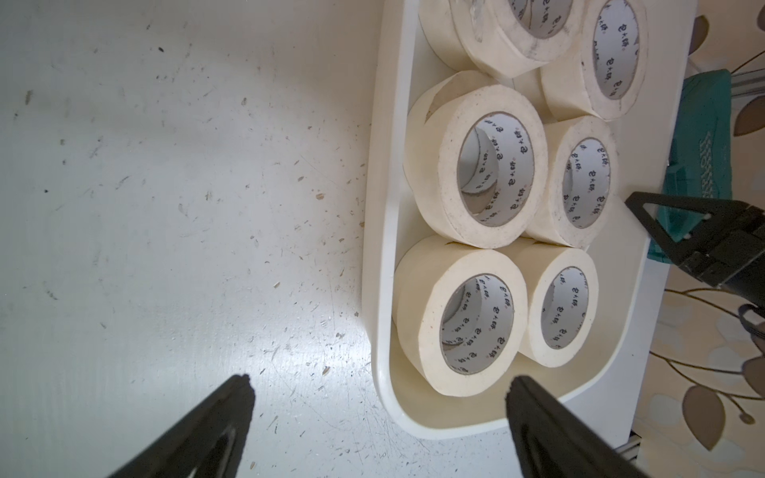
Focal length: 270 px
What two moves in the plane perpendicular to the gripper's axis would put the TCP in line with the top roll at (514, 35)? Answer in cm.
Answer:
9.6 centimetres right and 12.3 centimetres up
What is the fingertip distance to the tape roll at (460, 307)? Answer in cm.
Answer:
22.3 centimetres
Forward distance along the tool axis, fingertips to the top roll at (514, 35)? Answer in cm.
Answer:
17.0 centimetres
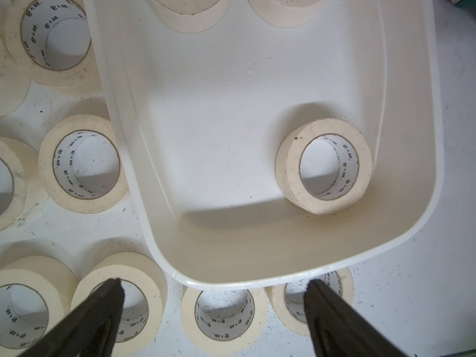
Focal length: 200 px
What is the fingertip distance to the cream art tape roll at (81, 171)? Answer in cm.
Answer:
26.7 centimetres
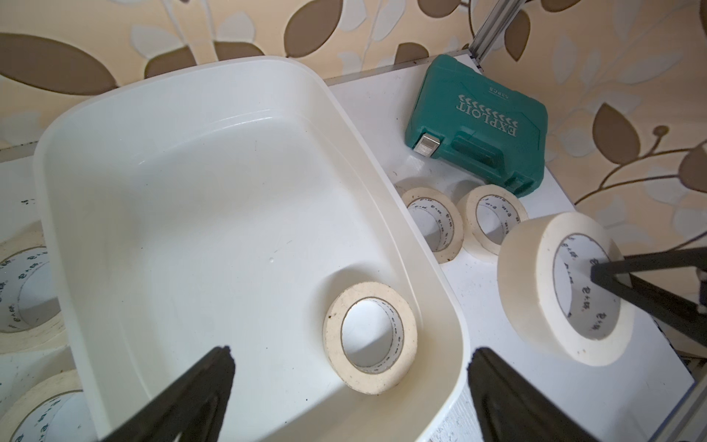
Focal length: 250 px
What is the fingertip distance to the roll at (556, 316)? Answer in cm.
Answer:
17.5 centimetres
